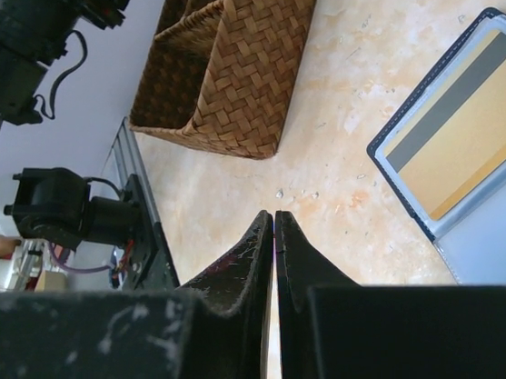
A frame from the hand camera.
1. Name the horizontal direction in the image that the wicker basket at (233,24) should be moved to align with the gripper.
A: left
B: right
B
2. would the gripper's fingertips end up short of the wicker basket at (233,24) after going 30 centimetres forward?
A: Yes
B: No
B
